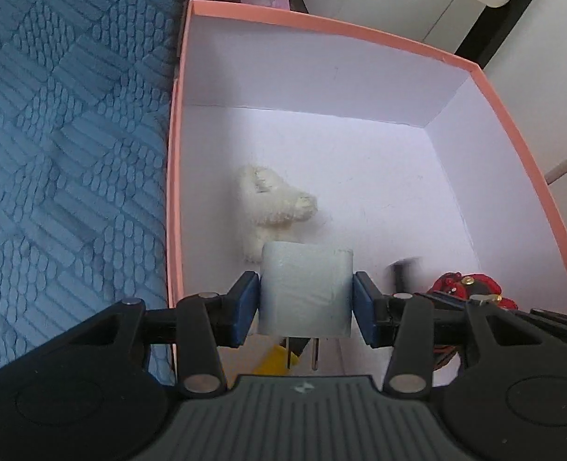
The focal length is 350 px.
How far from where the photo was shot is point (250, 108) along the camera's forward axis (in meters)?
0.335

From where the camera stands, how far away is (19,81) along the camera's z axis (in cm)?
24.5

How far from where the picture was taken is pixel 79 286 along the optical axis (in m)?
0.226

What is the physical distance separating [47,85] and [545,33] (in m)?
0.581

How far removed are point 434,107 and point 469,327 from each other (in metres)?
0.360

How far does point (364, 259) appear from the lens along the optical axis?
0.303m

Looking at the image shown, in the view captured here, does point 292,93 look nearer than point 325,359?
No

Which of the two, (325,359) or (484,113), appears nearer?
(325,359)

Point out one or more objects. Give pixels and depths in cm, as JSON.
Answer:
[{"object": "pink box", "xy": [176, 166], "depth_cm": 15.6}, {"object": "white plug adapter", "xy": [305, 287], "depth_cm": 14.6}, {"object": "small white plush toy", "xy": [271, 209], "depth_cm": 22.2}]

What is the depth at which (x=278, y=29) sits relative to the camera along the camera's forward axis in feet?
0.820

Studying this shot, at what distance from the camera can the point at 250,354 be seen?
9.36 inches

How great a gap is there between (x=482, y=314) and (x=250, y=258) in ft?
0.633

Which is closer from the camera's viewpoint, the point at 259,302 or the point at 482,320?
the point at 482,320

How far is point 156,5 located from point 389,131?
28.5 cm

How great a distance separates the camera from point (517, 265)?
285 mm

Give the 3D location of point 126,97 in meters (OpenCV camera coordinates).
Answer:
(-0.154, -0.124, 0.294)

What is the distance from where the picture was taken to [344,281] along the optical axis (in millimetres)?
148

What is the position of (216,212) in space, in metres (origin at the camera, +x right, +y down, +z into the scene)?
(-0.054, -0.014, 0.280)
